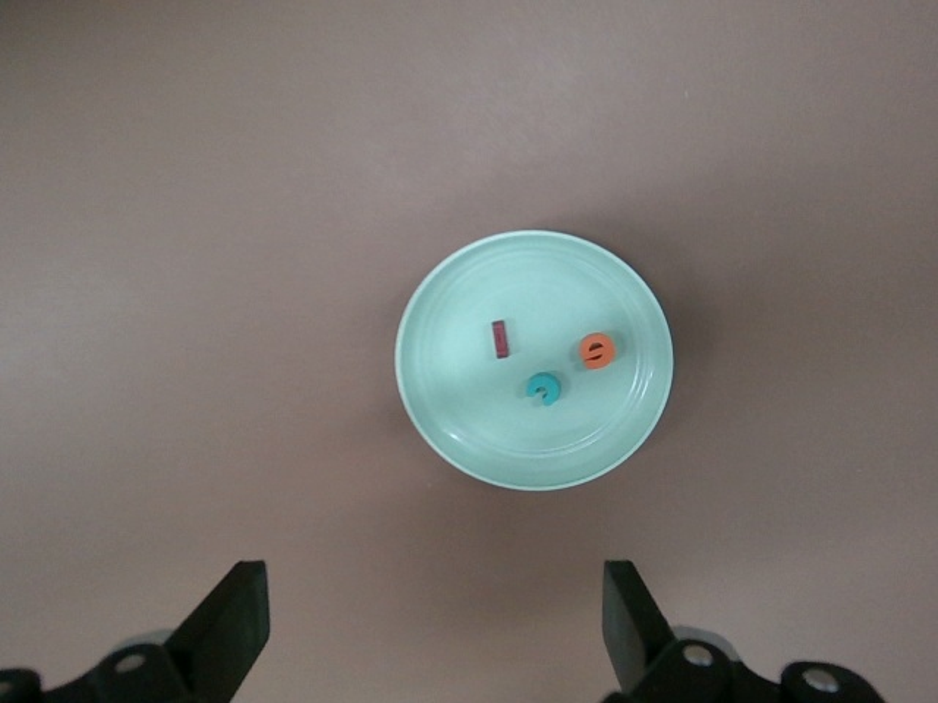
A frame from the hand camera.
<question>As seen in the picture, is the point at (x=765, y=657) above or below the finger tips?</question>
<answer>below</answer>
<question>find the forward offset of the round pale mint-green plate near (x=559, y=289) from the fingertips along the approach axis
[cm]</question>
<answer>approximately 25.2 cm</answer>
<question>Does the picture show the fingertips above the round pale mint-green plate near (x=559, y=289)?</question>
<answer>no</answer>
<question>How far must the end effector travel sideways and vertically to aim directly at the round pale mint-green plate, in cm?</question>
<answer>right: 7.1 cm, then up: 9.0 cm</answer>
